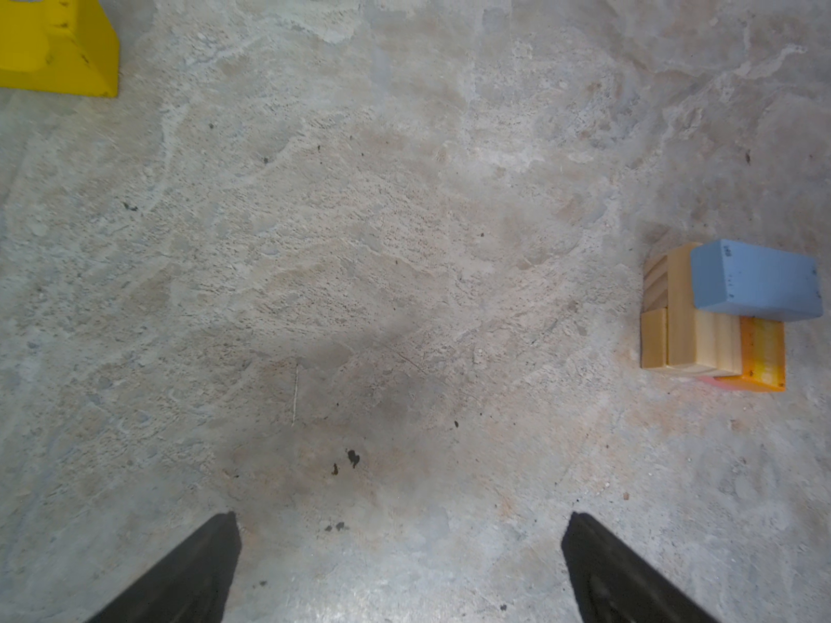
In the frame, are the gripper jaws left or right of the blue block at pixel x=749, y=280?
Left
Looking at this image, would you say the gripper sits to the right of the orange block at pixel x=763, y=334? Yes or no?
No
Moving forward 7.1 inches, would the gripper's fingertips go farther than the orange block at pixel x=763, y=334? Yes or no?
Yes
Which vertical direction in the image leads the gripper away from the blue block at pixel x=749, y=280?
Down
